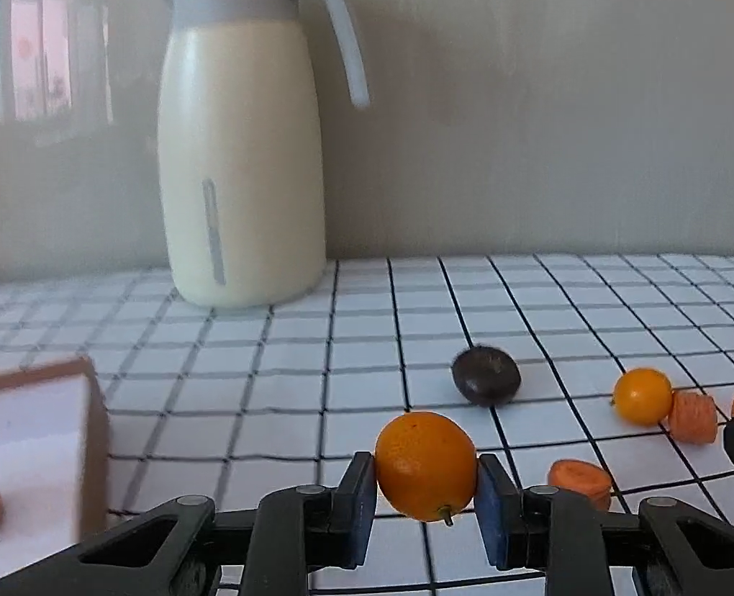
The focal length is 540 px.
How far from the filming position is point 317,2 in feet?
1.348

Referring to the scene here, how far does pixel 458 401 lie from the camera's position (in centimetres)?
29.7

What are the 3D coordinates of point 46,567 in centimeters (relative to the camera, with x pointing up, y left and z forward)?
(-4.0, 5.2, 6.6)

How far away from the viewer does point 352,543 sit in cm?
10.0

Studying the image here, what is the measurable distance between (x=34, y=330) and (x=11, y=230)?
0.593 feet

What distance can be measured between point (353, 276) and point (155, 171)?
0.218 m

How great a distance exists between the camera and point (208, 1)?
331 mm

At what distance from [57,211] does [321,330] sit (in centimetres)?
33.2

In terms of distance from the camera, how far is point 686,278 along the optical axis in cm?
45.3

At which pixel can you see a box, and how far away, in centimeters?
(93, 417), 23.8 centimeters

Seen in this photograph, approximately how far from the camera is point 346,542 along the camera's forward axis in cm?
9.9

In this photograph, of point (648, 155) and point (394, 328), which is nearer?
point (394, 328)

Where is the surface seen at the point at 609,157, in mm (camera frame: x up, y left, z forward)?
(143, -236, 481)

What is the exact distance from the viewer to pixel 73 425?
268mm

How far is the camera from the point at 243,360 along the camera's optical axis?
0.346 meters

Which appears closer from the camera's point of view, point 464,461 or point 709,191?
point 464,461

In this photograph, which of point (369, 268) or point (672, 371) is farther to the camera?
point (369, 268)

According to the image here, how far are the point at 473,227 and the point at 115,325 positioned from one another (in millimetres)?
334
